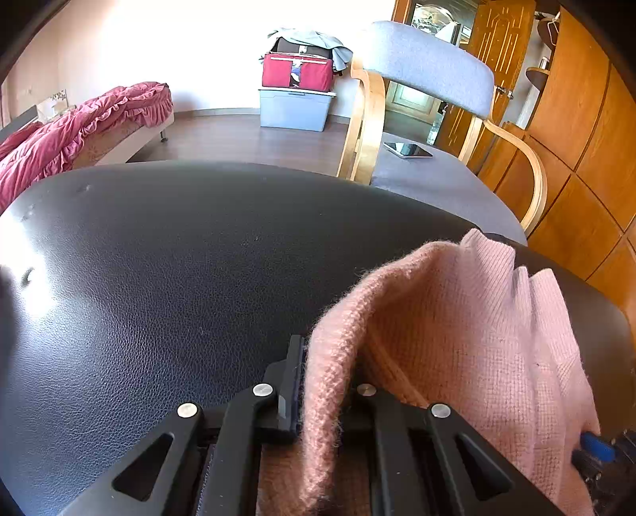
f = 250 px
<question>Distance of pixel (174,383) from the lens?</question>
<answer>107 millimetres</answer>
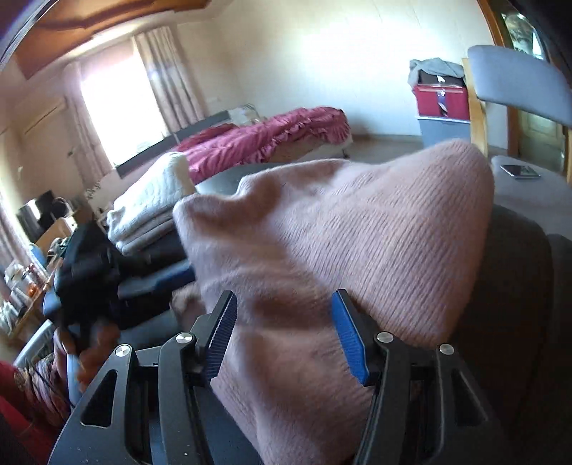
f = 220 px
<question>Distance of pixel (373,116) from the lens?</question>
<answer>2058 millimetres</answer>
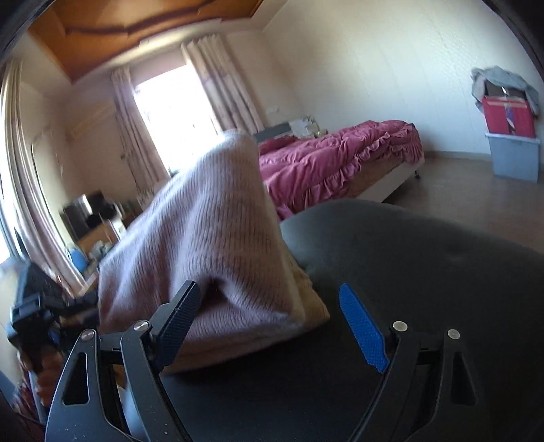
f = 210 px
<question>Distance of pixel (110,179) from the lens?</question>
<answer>2036 millimetres</answer>
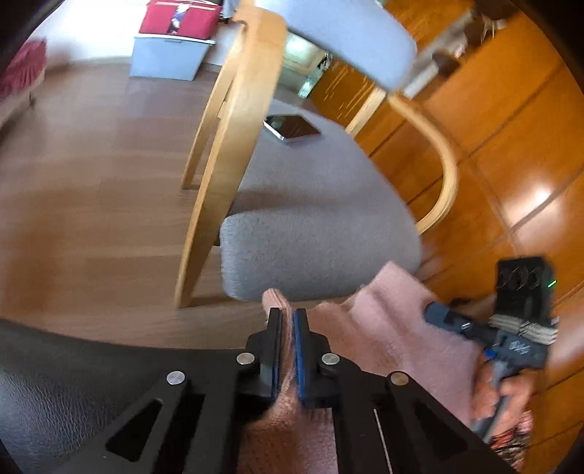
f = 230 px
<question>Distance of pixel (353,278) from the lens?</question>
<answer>305 millimetres</answer>
